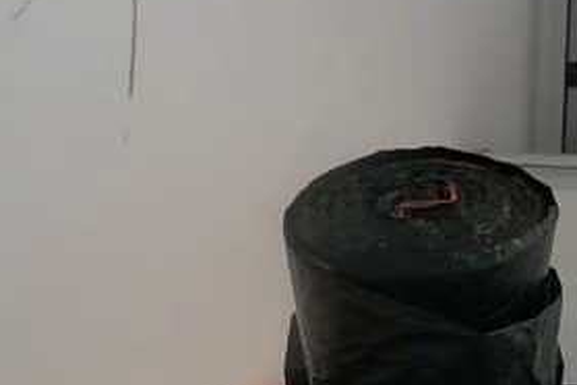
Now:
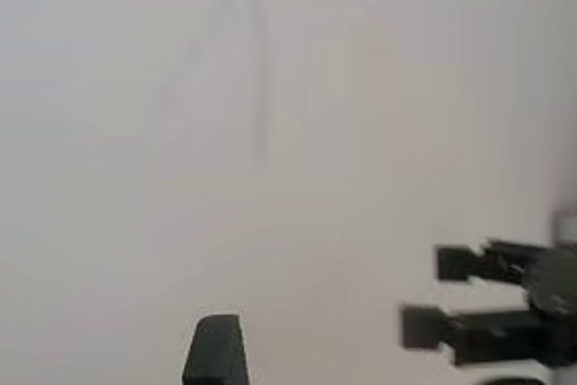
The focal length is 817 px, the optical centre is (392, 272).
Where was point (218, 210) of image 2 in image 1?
[80, 144]
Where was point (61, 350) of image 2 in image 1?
out of view
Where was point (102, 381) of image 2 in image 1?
out of view
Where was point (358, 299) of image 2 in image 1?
[242, 244]
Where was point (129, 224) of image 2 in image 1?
out of view
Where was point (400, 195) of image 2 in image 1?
[288, 135]
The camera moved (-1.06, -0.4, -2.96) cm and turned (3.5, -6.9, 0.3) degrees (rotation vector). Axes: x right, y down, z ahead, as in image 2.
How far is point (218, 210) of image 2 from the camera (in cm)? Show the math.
In image 1: (80, 144)
Lens distortion: small
With the camera's turn undone = (80, 144) rotated by (-3.5, 6.9, -0.3) degrees = (190, 200)
Parallax in x = 190 - 218 = -28 px
Pixels from centre = 190 - 392 = -202 px
Depth = (focal length * move right - pixels from centre * move ahead) / parallax = (817 * (-1.06) - (-202) * (-2.96)) / (-28) = (-866.02 - 597.92) / (-28) = -1463.94 / (-28) = 52.3 cm
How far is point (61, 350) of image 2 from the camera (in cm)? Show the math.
In image 1: out of view, so can't triangulate
Depth ~ 42.1 cm
